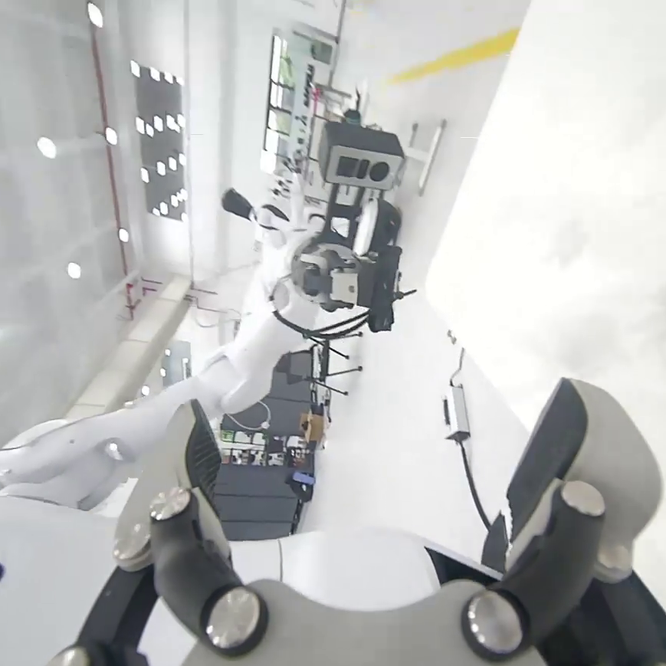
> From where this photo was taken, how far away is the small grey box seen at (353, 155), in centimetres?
27.6 cm
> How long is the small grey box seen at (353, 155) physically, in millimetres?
72 mm
